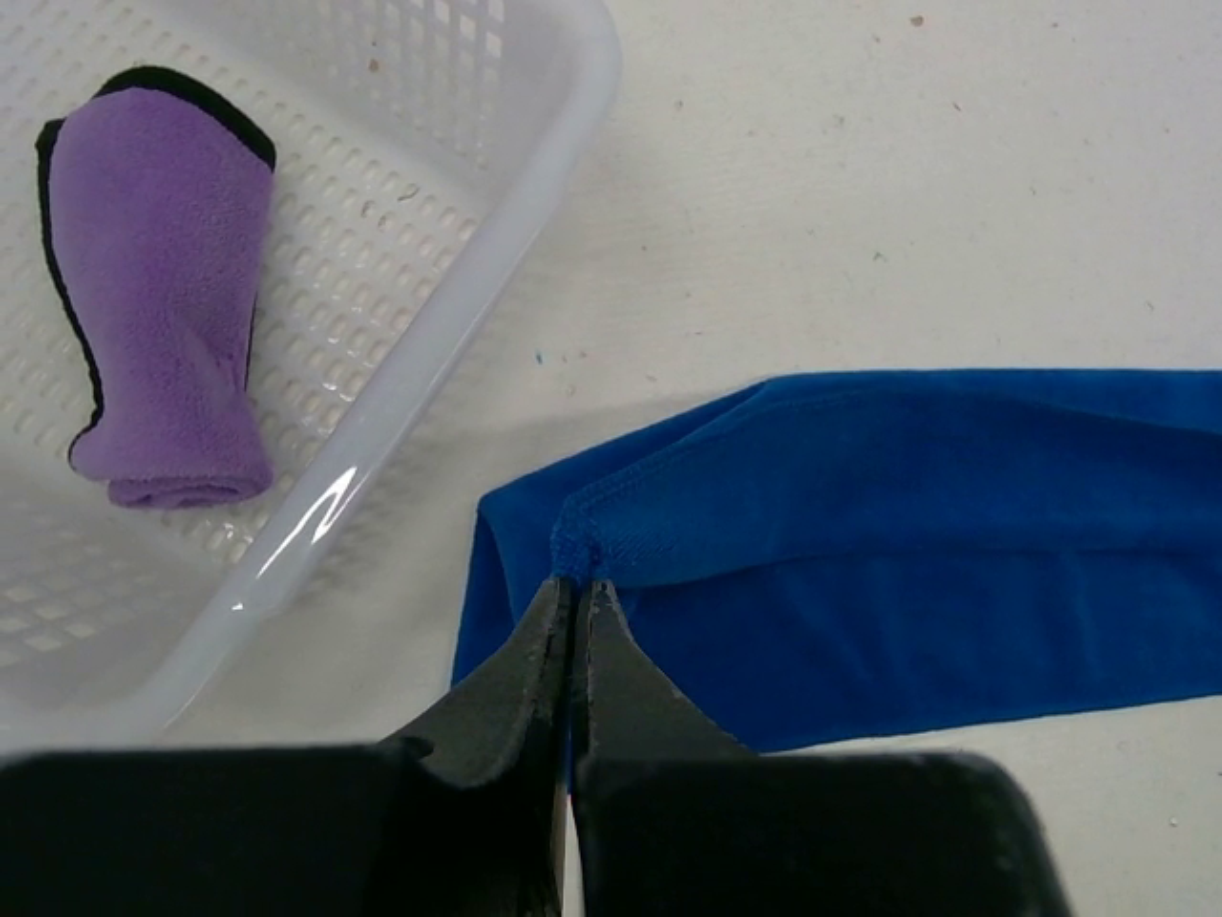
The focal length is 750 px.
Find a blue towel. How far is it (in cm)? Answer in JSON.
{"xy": [846, 554], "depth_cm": 30.7}
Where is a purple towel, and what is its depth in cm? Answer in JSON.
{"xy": [155, 172], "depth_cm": 24.4}
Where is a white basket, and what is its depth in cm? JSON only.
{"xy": [430, 123], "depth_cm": 29.5}
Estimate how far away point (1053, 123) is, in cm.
35.2
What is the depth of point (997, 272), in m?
0.337
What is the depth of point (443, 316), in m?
0.201
